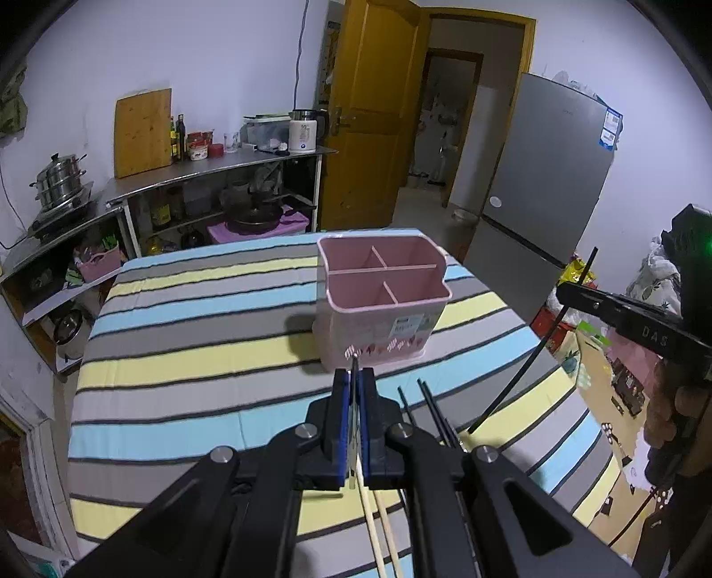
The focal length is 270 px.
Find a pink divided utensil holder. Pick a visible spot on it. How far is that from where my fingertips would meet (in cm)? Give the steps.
Where the fingertips would meet: pixel (351, 376), depth ≈ 13.1 cm
Pink divided utensil holder: pixel (384, 294), depth ≈ 31.8 cm
Forward = object depth - fingertip depth = 31.8 - 13.1 = 18.7 cm
Right of the fingertips ≈ 3.7 cm
Down from the fingertips ≈ -4.8 cm
Distance = √(forward² + right² + down²) = √(18.7² + 3.7² + (-4.8)²) = 19.7 cm
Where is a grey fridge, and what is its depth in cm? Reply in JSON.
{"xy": [557, 155], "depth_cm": 76.6}
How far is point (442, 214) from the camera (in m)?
2.833
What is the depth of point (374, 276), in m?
0.309
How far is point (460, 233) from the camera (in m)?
2.499
